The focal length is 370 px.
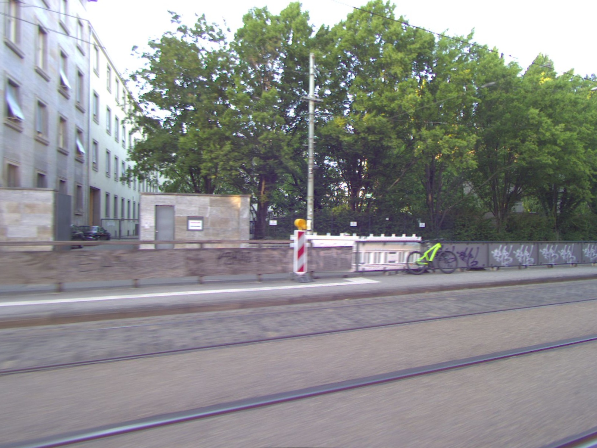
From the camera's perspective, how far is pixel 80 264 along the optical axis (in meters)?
7.61

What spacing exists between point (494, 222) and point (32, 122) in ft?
102

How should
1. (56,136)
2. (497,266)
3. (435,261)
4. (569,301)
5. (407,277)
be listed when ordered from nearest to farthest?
1. (569,301)
2. (407,277)
3. (435,261)
4. (497,266)
5. (56,136)

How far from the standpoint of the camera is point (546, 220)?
28.4 m

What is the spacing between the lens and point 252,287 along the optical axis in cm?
795

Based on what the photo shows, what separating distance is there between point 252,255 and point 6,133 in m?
17.9

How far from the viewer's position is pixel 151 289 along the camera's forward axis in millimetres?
7449

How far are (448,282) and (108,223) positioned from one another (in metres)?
37.7

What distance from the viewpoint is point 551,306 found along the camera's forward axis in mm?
6634

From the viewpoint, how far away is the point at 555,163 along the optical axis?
937 inches

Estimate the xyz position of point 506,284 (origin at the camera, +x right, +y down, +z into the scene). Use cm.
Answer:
(516, 145, 909)

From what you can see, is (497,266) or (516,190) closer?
(497,266)

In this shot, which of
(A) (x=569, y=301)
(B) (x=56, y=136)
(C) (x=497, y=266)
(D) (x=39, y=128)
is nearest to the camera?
(A) (x=569, y=301)

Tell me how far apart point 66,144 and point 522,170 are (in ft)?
105

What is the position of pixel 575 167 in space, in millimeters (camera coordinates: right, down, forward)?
(17301, -3352, 22865)

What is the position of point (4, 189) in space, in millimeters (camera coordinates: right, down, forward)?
(-14225, -1588, 17846)

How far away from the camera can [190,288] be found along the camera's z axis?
24.6 ft

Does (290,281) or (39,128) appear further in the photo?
(39,128)

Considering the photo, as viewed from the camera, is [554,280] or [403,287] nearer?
[403,287]

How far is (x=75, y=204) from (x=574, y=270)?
104 ft

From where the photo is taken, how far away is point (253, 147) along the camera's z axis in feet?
66.2

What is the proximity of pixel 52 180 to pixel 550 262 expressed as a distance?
2846 centimetres

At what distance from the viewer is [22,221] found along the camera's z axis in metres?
18.0
